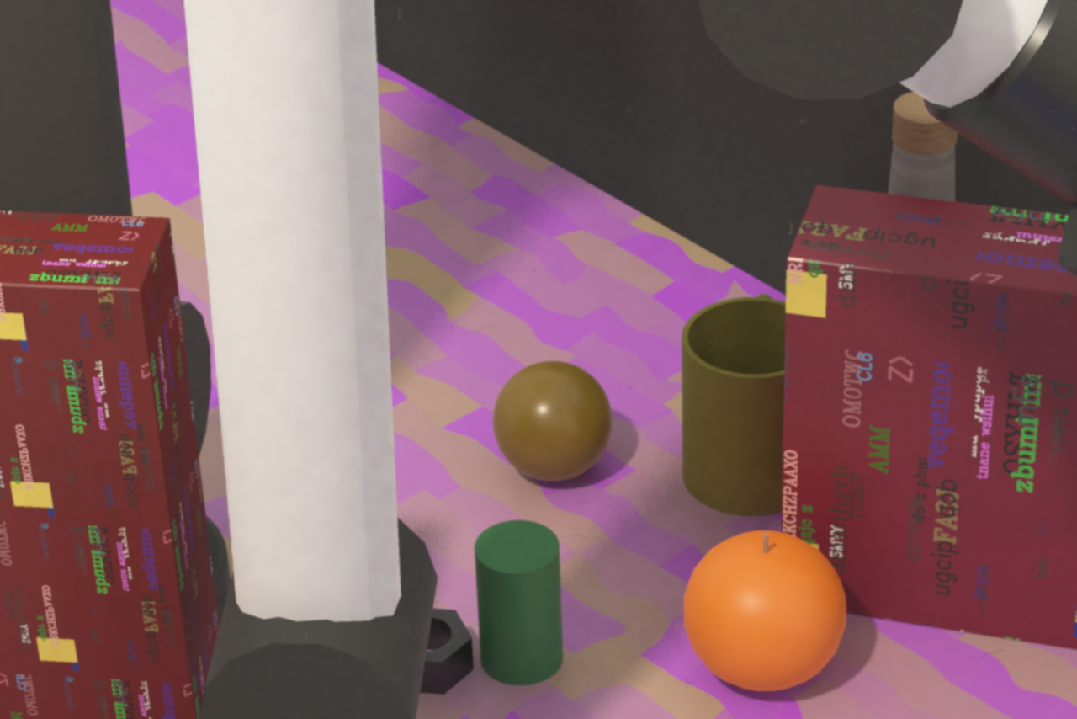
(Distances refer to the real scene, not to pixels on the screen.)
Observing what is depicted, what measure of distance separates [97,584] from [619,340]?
459 mm

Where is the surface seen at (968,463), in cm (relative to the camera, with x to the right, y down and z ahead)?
(19.8, 4.8, 135.3)

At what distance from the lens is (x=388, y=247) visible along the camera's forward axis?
170.8 cm

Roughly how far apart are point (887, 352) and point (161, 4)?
31.03 inches

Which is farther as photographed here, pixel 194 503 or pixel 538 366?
pixel 538 366

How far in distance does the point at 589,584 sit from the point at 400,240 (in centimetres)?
33.7

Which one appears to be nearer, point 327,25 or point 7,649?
point 327,25

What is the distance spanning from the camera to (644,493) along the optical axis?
1508 mm

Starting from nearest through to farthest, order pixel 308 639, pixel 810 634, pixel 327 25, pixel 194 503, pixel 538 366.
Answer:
pixel 327 25 < pixel 308 639 < pixel 194 503 < pixel 810 634 < pixel 538 366

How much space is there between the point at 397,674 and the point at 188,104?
2.479 feet

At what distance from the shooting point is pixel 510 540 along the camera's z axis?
137.0 centimetres

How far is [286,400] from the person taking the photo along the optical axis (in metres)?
1.106

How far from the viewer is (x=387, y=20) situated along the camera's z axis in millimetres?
1966

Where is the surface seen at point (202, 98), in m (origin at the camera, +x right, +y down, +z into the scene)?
(-0.120, -0.093, 1.048)

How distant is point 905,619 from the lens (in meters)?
1.416

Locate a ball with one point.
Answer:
[552,420]

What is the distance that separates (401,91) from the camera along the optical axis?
6.092ft

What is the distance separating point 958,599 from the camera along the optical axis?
140.0cm
